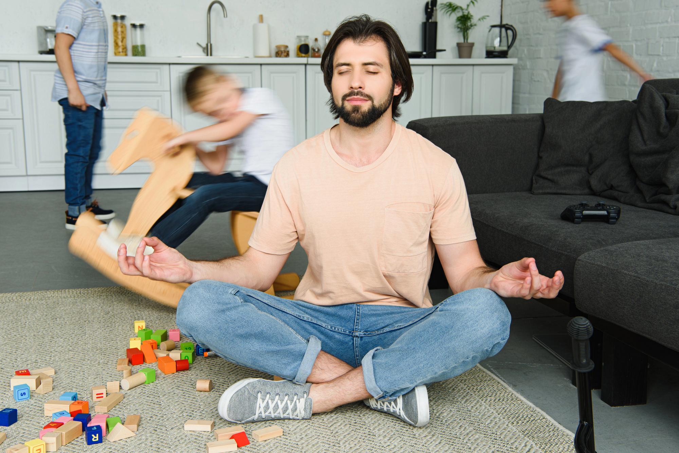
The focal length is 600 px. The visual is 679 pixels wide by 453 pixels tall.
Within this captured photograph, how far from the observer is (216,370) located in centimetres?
168

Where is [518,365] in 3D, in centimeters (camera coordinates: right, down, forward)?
(52, 41, 174)

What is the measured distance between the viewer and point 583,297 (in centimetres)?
150

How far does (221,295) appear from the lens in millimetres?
1327

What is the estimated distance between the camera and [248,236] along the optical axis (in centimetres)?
220

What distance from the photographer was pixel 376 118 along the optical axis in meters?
1.46

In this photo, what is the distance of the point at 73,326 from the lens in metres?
1.99

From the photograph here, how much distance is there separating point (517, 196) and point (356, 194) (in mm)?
1063

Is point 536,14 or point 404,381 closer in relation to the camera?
point 404,381

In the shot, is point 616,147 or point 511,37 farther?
point 511,37

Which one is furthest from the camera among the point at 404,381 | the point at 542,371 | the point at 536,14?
the point at 536,14

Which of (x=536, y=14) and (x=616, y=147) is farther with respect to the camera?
(x=536, y=14)

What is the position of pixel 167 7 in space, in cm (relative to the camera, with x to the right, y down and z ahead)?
(-149, -189, 516)

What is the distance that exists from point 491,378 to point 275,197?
0.76 m

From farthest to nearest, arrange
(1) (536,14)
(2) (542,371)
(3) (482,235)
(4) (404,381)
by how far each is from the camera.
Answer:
1. (1) (536,14)
2. (3) (482,235)
3. (2) (542,371)
4. (4) (404,381)

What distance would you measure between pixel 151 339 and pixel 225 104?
2.83ft

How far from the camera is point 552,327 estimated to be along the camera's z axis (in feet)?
6.71

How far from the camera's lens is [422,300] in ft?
4.93

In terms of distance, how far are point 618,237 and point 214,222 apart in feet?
8.44

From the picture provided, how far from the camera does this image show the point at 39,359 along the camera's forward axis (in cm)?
172

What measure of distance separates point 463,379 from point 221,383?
65 centimetres

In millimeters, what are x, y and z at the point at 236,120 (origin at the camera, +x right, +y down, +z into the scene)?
(-367, -375, 2123)

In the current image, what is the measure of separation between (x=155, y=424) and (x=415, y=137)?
36.8 inches
